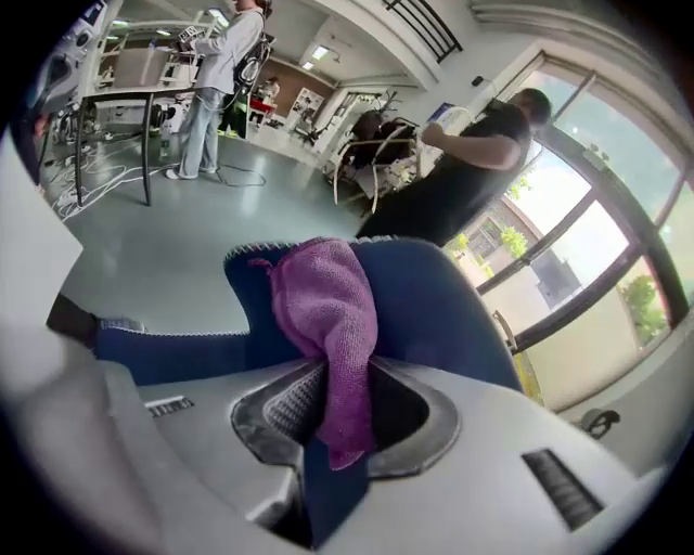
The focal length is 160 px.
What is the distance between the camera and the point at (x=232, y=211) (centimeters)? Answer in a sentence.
From where the picture was taken, the point at (x=232, y=211) is about 105.2 cm away.
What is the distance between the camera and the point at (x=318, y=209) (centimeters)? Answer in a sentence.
From where the picture was taken, the point at (x=318, y=209) is about 178.7 cm away.
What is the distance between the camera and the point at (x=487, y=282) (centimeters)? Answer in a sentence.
From where the picture was taken, the point at (x=487, y=282) is about 152.3 cm away.
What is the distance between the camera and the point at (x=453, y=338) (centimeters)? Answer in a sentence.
From where the picture was taken, the point at (x=453, y=338) is about 9.2 cm away.
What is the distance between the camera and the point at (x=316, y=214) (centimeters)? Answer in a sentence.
From where the picture was taken, the point at (x=316, y=214) is about 170.1 cm away.
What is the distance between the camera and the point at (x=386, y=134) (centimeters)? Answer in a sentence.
From where the picture was taken, the point at (x=386, y=134) is about 192.1 cm away.
